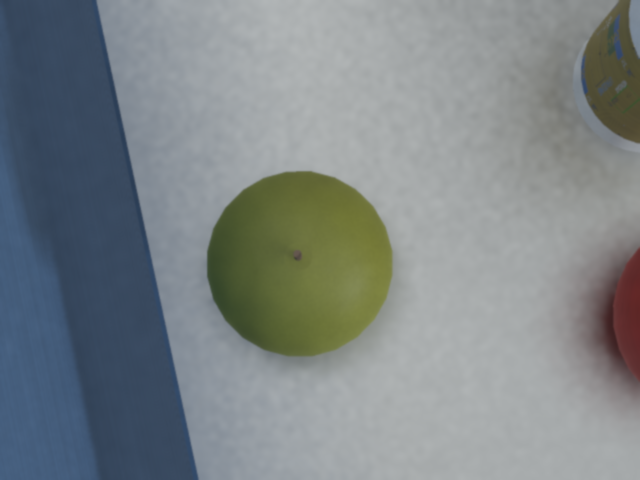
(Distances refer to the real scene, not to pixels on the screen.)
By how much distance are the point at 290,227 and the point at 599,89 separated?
115 mm

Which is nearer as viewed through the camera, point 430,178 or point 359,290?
point 359,290

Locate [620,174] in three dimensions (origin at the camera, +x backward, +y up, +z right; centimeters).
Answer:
(-45.5, 2.3, 10.8)

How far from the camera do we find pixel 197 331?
45.0 centimetres

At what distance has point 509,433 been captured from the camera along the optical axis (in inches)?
17.55

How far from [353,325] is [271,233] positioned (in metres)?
0.041

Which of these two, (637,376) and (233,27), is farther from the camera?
(233,27)

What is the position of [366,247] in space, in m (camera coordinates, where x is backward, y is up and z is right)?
(-0.402, -0.002, 0.015)

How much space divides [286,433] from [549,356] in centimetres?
9.7

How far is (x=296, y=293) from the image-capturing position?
39.5cm

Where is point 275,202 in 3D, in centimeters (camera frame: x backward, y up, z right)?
(-40.2, 1.2, -1.4)

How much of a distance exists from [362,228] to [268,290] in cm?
3.6

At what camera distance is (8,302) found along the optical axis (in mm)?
384

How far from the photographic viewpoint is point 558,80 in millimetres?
458

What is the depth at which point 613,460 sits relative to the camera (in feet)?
1.459

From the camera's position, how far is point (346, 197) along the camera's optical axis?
407 millimetres

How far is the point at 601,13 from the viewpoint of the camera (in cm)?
46.0

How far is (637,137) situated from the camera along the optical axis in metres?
0.433

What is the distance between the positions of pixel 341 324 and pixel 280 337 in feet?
0.065

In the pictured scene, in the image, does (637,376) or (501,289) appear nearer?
(637,376)
